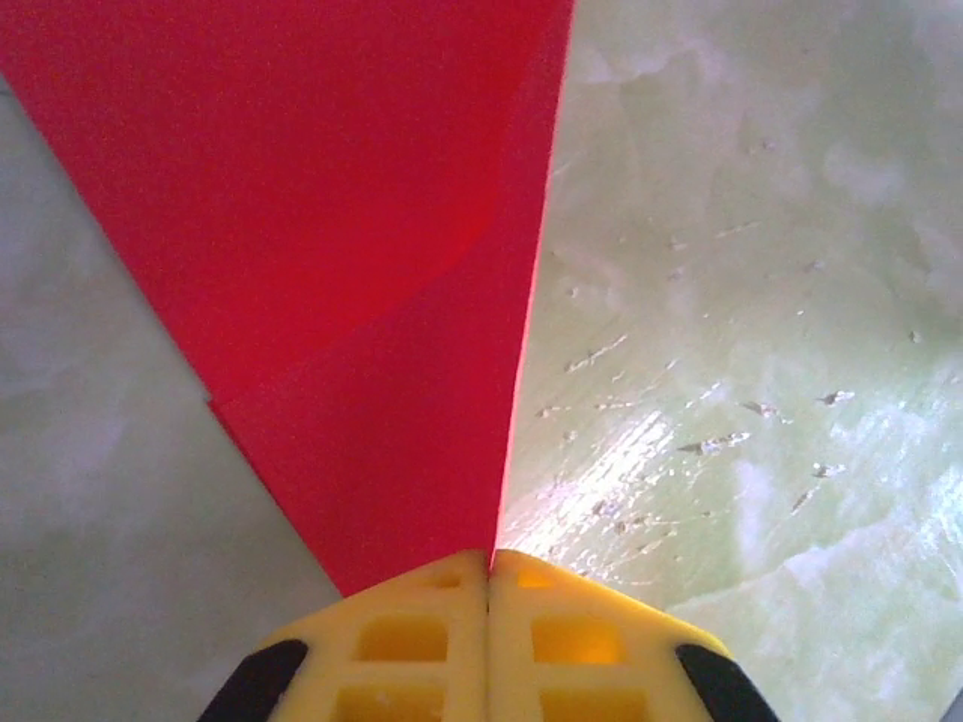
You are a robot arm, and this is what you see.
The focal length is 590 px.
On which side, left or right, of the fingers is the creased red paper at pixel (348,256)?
Left
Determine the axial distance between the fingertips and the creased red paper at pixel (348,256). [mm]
About 39 mm
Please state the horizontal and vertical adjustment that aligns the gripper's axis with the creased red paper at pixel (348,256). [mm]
Left: 27 mm and up: 35 mm
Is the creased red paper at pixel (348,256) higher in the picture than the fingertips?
Yes
